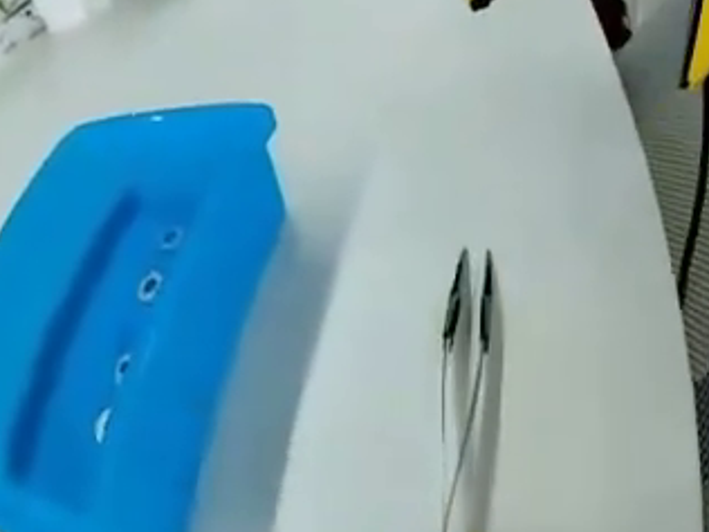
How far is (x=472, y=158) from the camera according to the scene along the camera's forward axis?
218 mm

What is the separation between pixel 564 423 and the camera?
0.140 metres

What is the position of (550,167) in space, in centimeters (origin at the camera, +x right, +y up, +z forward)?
(9.2, 4.9, 20.8)

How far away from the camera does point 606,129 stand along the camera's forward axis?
0.726ft

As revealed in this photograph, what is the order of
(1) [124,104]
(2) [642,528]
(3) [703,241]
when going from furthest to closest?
(1) [124,104], (3) [703,241], (2) [642,528]

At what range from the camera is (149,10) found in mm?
446

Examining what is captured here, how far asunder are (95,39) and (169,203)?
0.373 meters

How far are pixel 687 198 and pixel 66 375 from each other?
12.27 inches

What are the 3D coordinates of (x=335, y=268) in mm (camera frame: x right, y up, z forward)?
(-8, -1, 192)

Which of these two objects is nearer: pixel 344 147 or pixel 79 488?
pixel 79 488

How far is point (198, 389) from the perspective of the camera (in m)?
0.150

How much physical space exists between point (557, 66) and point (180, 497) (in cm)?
30.2

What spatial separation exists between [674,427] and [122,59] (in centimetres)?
47.9

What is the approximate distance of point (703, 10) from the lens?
0.318 ft

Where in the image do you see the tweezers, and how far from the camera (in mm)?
(454, 324), 167 mm

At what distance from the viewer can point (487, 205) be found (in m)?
0.199

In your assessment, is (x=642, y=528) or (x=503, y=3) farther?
(x=503, y=3)

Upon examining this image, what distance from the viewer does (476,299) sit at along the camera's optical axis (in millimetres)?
173
